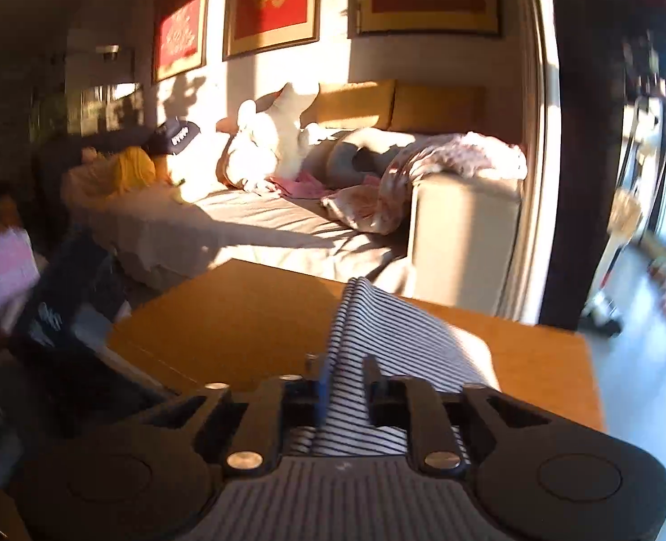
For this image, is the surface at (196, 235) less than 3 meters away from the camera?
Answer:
Yes.
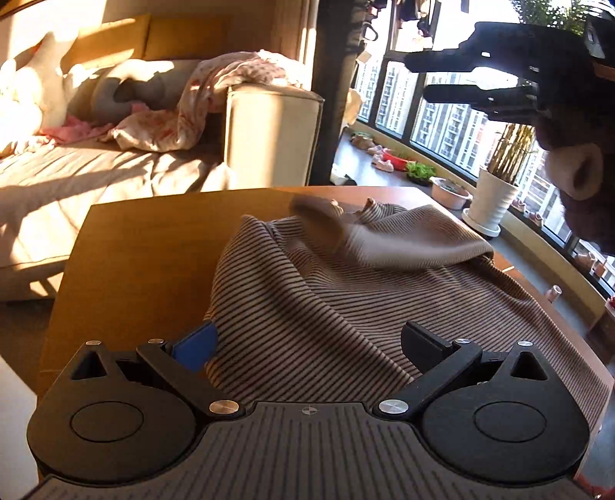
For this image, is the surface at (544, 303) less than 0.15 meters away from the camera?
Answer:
No.
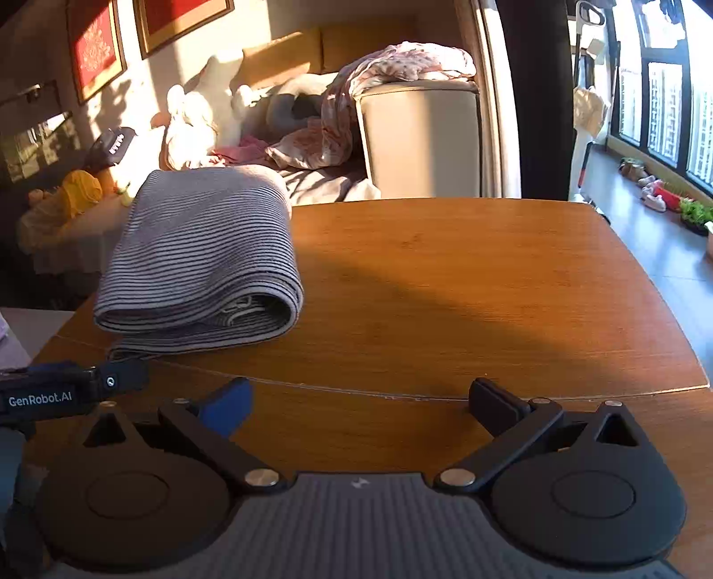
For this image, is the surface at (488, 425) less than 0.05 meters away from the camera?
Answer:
No.
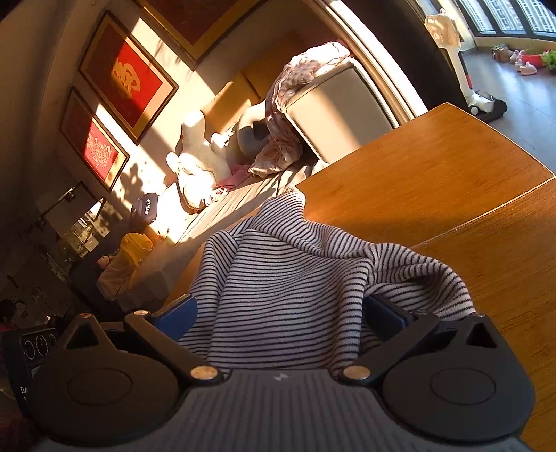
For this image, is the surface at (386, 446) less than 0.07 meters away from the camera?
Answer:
Yes.
